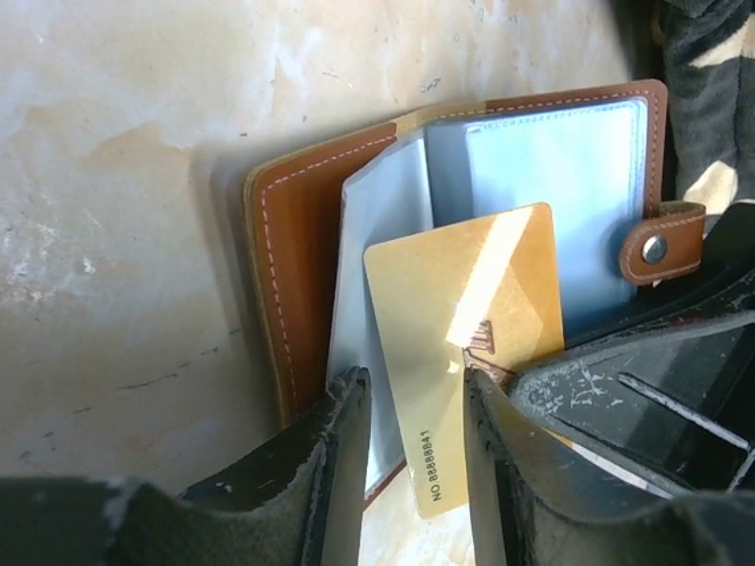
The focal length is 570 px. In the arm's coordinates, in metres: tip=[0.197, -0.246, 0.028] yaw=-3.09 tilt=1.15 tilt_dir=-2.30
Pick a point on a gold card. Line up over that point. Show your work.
Gold card: pixel (464, 281)
Where the gripper would land: (412, 379)
Gap right in the image ~ 0.008 m
Gap up in the image ~ 0.025 m
Image right, in the arm's axes = (cos(yaw), sin(yaw)) = (cos(-3.09), sin(-3.09)) = (-0.999, -0.052)
Image up, in the arm's axes = (-sin(yaw), cos(yaw)) = (0.052, -0.999)
Move = gap right * image right + gap up * image up = 0.008 * (-0.999, -0.052) + 0.025 * (0.052, -0.999) = (-0.007, -0.025) m
Target = tip + move = (0.197, -0.246) + (-0.007, -0.025) = (0.190, -0.271) m
Distance to move = sqrt((-0.007)**2 + (-0.025)**2) = 0.026 m
Lined up before moving (within 0.02 m)? 0.026 >= 0.02, so no
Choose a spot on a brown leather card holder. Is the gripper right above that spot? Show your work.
Brown leather card holder: pixel (293, 188)
Where the gripper would land: (412, 379)
Gap right in the image ~ -0.033 m
Gap up in the image ~ 0.047 m
Image right, in the arm's axes = (cos(yaw), sin(yaw)) = (cos(-3.09), sin(-3.09)) = (-0.999, -0.052)
Image up, in the arm's axes = (-sin(yaw), cos(yaw)) = (0.052, -0.999)
Move = gap right * image right + gap up * image up = -0.033 * (-0.999, -0.052) + 0.047 * (0.052, -0.999) = (0.035, -0.045) m
Target = tip + move = (0.197, -0.246) + (0.035, -0.045) = (0.232, -0.291) m
Distance to move = sqrt(0.035**2 + (-0.045)**2) = 0.057 m
Lined up (within 0.02 m)? 0.057 >= 0.02, so no
